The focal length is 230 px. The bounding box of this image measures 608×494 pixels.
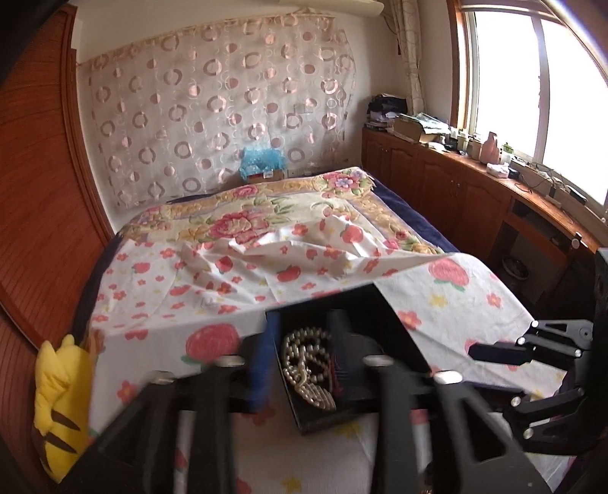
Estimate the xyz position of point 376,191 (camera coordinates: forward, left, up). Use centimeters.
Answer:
(121.4, -40.2, 37.0)

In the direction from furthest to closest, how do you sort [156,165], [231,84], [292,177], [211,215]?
[292,177], [156,165], [231,84], [211,215]

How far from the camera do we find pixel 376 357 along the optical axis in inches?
3.13

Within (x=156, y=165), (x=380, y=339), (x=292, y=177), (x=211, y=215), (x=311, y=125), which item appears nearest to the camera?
(x=380, y=339)

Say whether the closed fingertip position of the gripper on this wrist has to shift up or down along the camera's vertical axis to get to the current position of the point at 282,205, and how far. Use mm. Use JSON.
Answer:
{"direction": "up", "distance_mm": 297}

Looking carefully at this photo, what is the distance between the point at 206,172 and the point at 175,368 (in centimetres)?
185.8

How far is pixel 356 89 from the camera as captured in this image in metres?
1.661

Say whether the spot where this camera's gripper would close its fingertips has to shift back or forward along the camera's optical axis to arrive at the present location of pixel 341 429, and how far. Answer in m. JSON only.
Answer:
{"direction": "forward", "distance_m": 0.053}

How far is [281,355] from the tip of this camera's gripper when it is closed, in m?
0.138

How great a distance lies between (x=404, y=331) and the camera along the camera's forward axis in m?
0.208

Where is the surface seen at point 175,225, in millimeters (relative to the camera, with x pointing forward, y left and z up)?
(1016, 625, 160)

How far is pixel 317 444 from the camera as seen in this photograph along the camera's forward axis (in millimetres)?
172

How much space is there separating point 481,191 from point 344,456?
56.06 inches

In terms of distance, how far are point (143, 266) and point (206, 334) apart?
2.197 feet

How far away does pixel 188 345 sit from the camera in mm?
261

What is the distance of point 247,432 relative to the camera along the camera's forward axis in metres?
0.181

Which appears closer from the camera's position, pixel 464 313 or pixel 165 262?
pixel 464 313

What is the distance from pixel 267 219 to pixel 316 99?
132.9cm

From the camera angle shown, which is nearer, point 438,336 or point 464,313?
point 438,336

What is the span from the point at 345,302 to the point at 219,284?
20.50 inches

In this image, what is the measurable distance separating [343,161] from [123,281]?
201.7 cm

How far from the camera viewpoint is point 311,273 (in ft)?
2.362

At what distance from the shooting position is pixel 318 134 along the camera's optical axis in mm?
1834

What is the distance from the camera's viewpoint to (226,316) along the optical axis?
300 mm

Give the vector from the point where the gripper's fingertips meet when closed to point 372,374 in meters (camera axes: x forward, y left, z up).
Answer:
(-0.060, -0.024, -0.005)

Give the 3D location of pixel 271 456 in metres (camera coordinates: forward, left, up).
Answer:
(0.162, 0.031, -0.189)

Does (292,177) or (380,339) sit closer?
(380,339)
